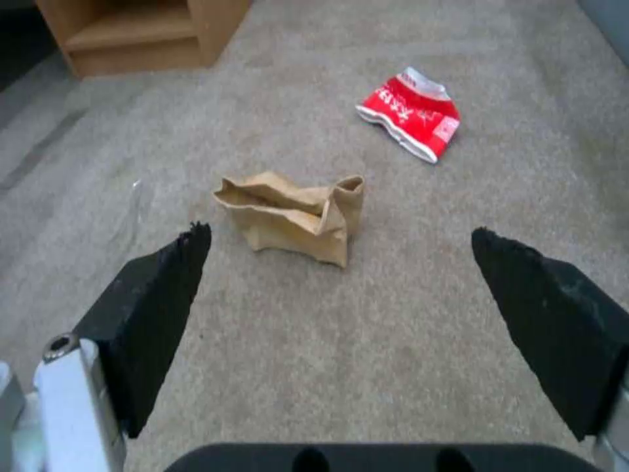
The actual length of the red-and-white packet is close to 14.9 cm.
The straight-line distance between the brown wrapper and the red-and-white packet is 28.0 cm.
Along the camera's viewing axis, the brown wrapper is 35.2 cm out.
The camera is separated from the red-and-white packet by 52.3 cm.
